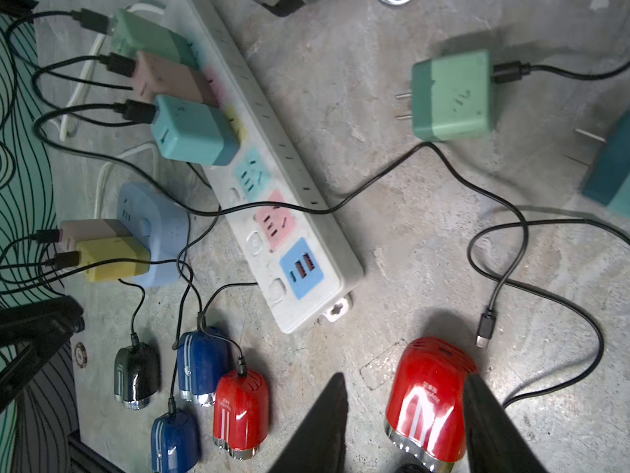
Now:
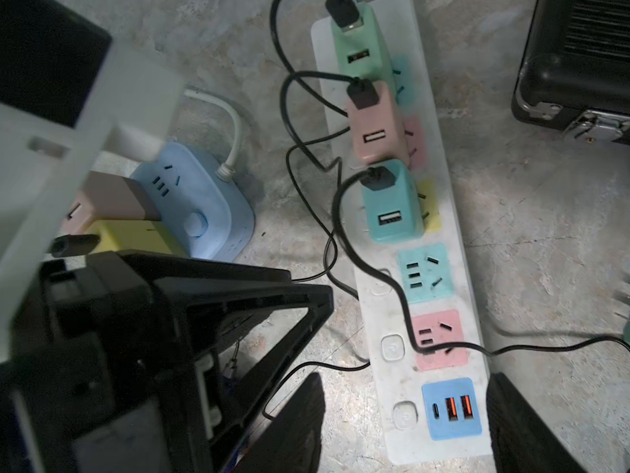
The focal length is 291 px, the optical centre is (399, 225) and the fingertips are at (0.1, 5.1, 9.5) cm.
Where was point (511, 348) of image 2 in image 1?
[345, 201]
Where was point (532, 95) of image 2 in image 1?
out of view
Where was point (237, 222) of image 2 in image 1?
[167, 214]
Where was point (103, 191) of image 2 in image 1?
[82, 226]
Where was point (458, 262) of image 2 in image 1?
[265, 152]
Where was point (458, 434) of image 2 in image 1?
[311, 286]
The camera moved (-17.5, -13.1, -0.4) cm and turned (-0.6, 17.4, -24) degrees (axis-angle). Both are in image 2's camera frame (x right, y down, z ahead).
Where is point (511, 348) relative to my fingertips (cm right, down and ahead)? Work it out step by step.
In image 1: (345, 201)
Lens distortion: small
Corrected for the turn = (345, 201) rotated by (0.6, -17.4, 24) degrees = (265, 154)
Disparity in x = 265 - 511 = -246 px
Pixels from centre = 265 - 399 = -134 px
Depth = (focal length × move right - pixels from centre × move ahead) / disparity = (291 × (-17.5) - (-134) × (-0.4)) / (-246) = (-5092.5 - 53.6) / (-246) = -5146.1 / (-246) = 20.9 cm
Right of the camera ≈ 8.0 cm
Down from the camera ≈ 8.2 cm
From the fingertips = (right, down, depth) - fingertips = (8.0, 8.2, 20.9) - (0.1, 5.1, 9.5) = (7.9, 3.1, 11.4) cm
Between the fingers? no
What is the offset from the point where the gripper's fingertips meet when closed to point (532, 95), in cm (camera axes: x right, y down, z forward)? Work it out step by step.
In image 1: out of view, so can't triangulate
Depth by eye ≈ 17.1 cm
Right of the camera ≈ 7.8 cm
Down from the camera ≈ -7.1 cm
From the fingertips = (right, down, depth) - fingertips = (7.8, -7.1, 17.1) - (0.1, 5.1, 9.5) = (7.7, -12.2, 7.6) cm
Between the fingers? no
